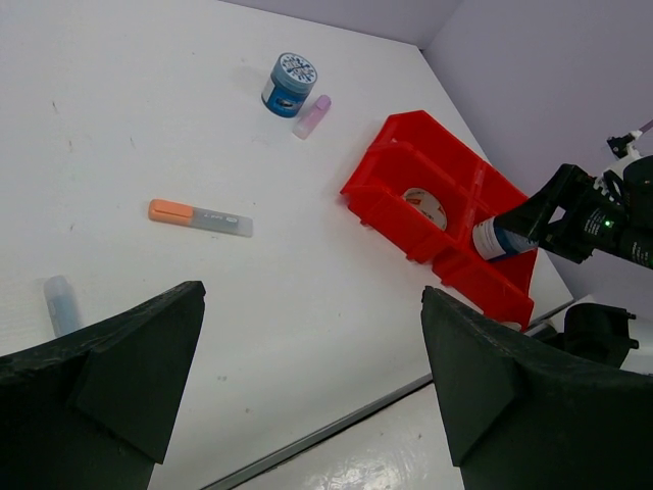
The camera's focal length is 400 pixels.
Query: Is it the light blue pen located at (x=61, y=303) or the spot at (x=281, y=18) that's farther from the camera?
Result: The spot at (x=281, y=18)
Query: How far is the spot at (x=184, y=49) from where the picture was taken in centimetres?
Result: 58.7 cm
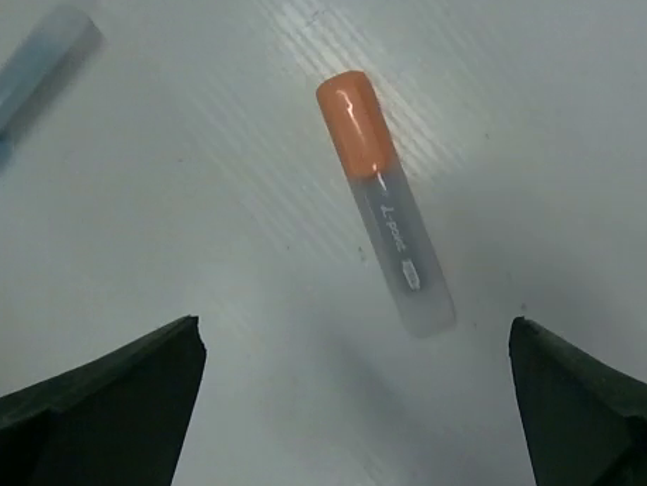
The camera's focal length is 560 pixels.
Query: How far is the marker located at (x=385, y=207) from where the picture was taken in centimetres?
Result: 24.3 cm
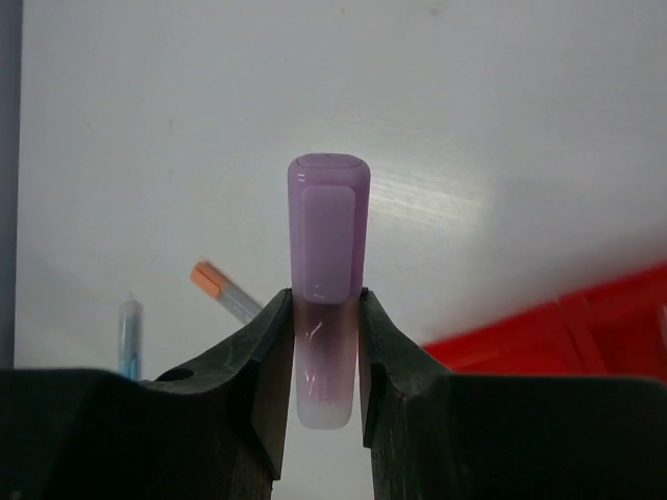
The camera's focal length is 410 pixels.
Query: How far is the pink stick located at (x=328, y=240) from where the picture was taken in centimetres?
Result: 12.0 cm
